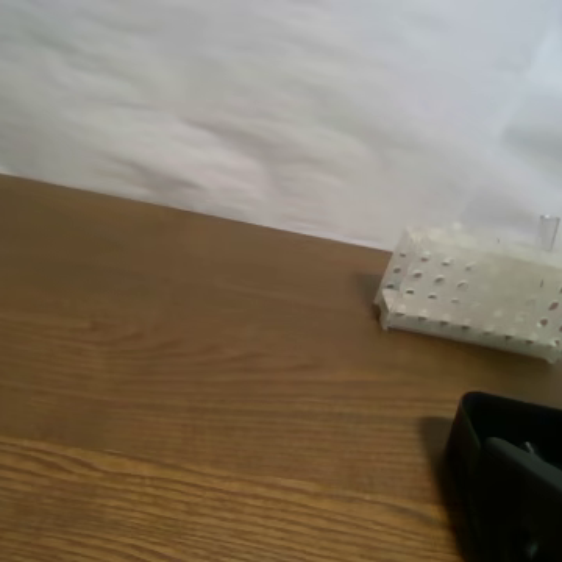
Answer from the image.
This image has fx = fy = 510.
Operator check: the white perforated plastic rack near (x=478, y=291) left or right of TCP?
right

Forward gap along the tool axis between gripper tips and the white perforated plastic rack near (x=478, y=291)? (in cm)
35.3

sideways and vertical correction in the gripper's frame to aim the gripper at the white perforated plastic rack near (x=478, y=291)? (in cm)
21.4 to the right, then 14.0 down

